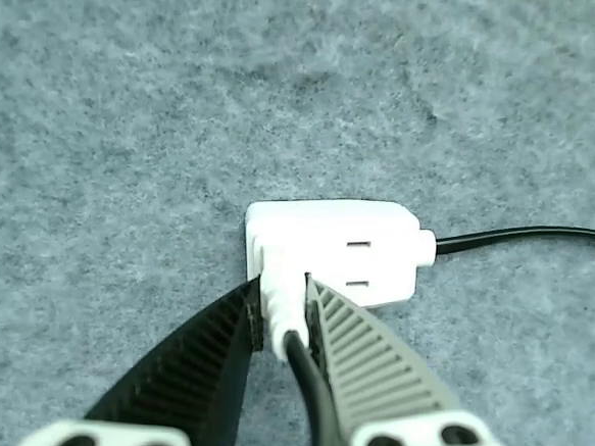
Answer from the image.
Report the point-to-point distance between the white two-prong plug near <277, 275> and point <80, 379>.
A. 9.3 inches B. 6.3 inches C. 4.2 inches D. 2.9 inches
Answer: D. 2.9 inches
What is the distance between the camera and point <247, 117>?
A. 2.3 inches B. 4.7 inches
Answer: B. 4.7 inches
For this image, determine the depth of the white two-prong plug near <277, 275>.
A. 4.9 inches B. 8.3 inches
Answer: A. 4.9 inches
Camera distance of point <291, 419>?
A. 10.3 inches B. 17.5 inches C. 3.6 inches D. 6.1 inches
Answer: D. 6.1 inches
